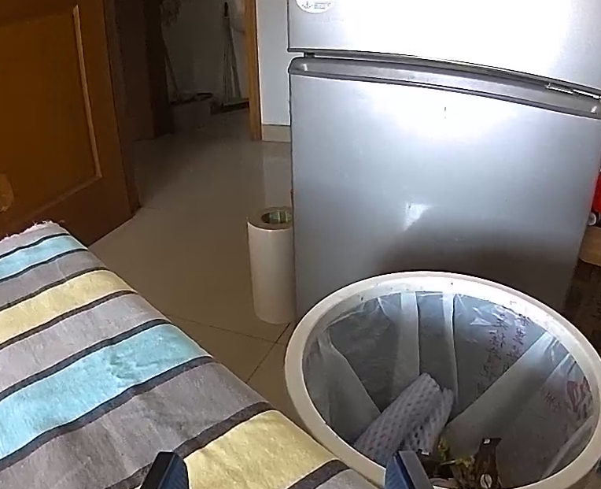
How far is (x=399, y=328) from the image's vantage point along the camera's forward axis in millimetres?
431

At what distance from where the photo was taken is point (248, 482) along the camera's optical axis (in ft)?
0.62

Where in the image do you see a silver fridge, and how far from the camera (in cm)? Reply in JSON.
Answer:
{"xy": [444, 101], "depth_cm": 64.4}

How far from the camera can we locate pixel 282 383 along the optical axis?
3.135 feet

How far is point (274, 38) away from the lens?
2432mm

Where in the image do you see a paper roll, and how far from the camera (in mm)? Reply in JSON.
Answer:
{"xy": [271, 262], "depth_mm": 1073}

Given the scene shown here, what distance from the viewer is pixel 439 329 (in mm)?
434

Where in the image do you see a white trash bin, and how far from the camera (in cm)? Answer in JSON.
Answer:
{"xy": [452, 290], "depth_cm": 42.1}

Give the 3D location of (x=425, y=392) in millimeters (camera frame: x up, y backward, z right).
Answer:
(-134, -423, 118)

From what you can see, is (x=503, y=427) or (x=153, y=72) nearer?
(x=503, y=427)

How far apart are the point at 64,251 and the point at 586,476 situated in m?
0.44

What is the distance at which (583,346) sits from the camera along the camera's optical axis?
13.01 inches

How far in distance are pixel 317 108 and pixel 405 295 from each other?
16.05 inches

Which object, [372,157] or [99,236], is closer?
[372,157]

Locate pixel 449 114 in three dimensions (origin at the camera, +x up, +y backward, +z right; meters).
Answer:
(0.190, -0.649, 0.208)

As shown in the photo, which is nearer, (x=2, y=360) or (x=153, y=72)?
(x=2, y=360)

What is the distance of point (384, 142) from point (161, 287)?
0.83 meters

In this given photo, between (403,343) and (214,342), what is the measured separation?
2.385 ft

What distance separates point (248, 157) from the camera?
243.1 cm

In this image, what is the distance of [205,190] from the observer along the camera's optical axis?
199.5cm
